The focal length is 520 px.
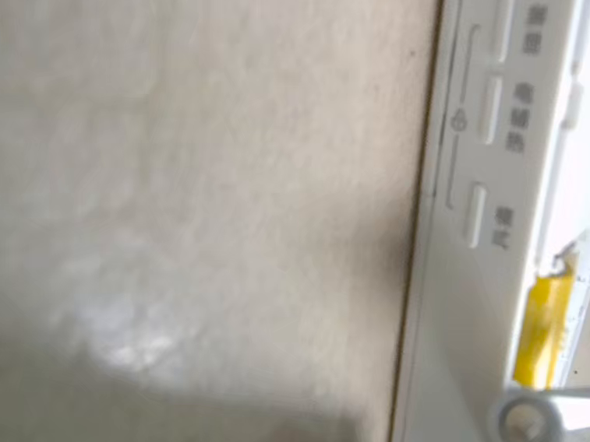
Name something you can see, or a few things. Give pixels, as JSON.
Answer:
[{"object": "raised battery", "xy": [529, 436]}]

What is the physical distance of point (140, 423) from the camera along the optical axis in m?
0.062

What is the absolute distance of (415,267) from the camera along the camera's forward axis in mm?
91

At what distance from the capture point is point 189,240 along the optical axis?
6.0 centimetres

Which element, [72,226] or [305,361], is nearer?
[72,226]

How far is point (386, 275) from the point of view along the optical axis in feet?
0.292

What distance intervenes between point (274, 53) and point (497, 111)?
33mm

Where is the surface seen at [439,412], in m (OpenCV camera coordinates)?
(0.025, 0.031, 0.089)

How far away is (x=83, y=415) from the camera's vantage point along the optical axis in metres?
0.057

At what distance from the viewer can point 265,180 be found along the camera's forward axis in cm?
6.5

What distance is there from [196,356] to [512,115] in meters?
0.051

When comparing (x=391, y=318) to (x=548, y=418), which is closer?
(x=548, y=418)

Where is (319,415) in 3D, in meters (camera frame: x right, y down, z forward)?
(0.004, 0.029, 0.087)

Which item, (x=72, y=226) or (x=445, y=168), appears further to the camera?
(x=445, y=168)

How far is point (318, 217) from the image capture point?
7.3 centimetres

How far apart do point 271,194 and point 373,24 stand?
0.087 feet

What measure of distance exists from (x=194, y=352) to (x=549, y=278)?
55 millimetres

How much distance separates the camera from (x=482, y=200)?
7.6cm
